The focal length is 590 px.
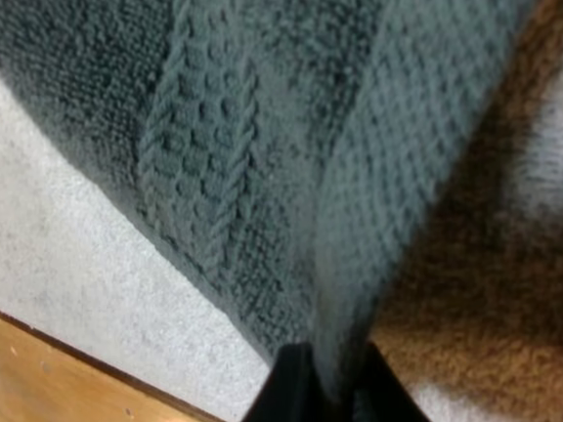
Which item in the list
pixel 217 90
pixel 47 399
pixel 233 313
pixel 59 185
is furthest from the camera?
pixel 47 399

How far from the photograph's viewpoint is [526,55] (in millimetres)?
85

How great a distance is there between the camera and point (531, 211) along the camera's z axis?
0.324 ft

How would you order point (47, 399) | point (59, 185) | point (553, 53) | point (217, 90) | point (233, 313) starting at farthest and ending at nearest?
point (47, 399), point (59, 185), point (233, 313), point (217, 90), point (553, 53)

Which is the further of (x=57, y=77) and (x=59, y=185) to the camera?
(x=59, y=185)

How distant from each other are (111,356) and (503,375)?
16.7 cm

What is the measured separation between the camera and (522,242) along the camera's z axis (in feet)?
0.34

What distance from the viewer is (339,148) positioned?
0.329 feet

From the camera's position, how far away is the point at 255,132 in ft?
0.39

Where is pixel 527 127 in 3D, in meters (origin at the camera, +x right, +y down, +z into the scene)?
(0.039, -0.013, 0.093)

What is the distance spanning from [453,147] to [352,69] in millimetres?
22

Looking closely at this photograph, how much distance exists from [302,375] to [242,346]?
0.316 feet

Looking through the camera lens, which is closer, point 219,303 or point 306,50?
point 306,50

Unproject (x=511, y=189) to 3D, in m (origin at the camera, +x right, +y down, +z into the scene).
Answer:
(0.039, -0.004, 0.099)

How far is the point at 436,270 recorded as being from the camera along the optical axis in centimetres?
11.7

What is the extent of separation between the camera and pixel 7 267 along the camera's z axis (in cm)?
27.4

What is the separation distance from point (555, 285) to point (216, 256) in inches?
2.87

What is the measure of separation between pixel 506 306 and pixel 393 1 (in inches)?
2.33

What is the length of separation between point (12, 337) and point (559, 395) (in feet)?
0.92

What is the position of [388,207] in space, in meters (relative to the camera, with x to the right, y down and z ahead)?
(0.017, -0.001, 0.094)

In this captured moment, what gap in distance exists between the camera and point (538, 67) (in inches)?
3.48

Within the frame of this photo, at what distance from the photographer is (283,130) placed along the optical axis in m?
0.11
